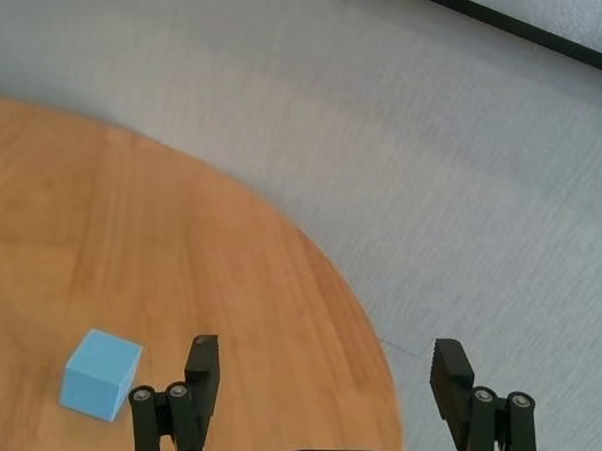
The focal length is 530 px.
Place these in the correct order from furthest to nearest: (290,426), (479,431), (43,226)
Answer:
1. (43,226)
2. (290,426)
3. (479,431)

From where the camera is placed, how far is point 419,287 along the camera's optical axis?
1.895 feet

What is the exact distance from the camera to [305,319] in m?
0.410

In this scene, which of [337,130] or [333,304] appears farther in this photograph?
[337,130]

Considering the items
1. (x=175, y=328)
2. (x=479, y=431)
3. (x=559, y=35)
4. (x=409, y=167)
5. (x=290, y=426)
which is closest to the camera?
(x=479, y=431)

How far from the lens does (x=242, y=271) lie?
17.11 inches

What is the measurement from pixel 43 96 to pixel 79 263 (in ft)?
1.049

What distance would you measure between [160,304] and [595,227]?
407 mm

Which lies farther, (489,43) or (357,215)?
(357,215)

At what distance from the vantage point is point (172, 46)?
53.8 centimetres

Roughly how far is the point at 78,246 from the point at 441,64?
0.350 metres

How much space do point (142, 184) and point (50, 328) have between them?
0.676ft

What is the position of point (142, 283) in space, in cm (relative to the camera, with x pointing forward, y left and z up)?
(38.1, 11.5, -4.2)

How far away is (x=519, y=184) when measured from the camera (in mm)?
507

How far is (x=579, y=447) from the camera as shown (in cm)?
60.7

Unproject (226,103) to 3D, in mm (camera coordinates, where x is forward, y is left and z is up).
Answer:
(549, 79, 129)

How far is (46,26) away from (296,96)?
0.294m

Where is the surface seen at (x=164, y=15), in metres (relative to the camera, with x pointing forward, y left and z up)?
(0.527, 0.139, 0.215)

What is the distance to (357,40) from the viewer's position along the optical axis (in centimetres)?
49.1

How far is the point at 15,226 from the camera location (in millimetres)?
385

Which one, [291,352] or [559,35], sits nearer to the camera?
[291,352]

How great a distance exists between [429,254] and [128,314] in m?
0.327

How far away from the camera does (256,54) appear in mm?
520
